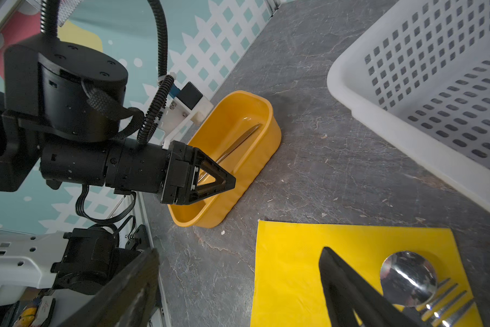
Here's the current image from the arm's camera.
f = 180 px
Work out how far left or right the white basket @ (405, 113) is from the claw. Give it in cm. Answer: 20.7 cm to the right
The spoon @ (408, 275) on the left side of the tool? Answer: no
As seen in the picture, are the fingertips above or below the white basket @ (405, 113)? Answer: below
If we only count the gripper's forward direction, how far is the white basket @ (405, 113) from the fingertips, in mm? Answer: approximately 158 mm
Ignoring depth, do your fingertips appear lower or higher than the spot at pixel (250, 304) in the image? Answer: higher
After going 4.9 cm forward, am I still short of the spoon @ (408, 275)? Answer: no
